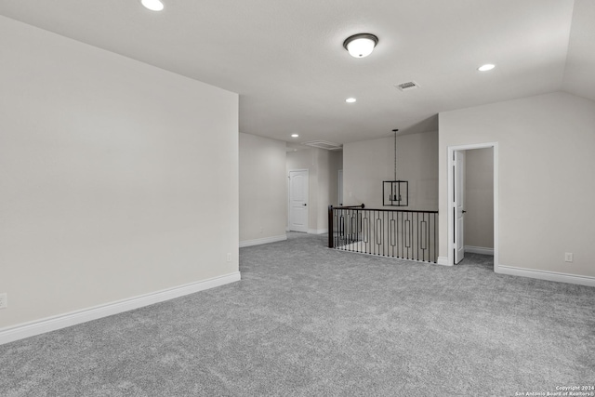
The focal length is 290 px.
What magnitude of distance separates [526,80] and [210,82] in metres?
4.00

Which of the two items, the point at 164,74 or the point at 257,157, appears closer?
the point at 164,74

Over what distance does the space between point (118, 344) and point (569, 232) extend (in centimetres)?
552

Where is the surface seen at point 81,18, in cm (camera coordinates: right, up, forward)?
(-178, 149, 241)

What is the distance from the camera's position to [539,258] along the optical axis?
425cm

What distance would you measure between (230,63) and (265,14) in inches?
39.8

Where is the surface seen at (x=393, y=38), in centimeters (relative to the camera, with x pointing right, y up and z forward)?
(89, 148, 270)

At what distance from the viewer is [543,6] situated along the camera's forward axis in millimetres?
2238

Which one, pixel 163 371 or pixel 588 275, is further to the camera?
pixel 588 275

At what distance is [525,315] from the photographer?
2914 millimetres

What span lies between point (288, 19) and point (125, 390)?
2.90 meters

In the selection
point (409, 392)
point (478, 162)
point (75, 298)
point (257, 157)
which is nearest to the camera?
point (409, 392)

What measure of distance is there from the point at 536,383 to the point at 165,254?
3.46 meters

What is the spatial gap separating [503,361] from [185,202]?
11.2 ft

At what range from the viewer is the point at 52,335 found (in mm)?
2543

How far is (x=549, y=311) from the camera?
118 inches

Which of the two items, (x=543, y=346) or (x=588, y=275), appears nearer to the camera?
(x=543, y=346)

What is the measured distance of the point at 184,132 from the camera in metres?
3.59

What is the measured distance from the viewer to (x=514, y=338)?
2436 millimetres

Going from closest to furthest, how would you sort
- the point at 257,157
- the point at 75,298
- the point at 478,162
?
the point at 75,298 < the point at 478,162 < the point at 257,157

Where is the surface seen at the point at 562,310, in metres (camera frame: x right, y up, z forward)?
(2.75, -1.17, 3.03)

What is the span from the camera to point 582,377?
1.92 m

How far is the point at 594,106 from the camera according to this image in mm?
3852
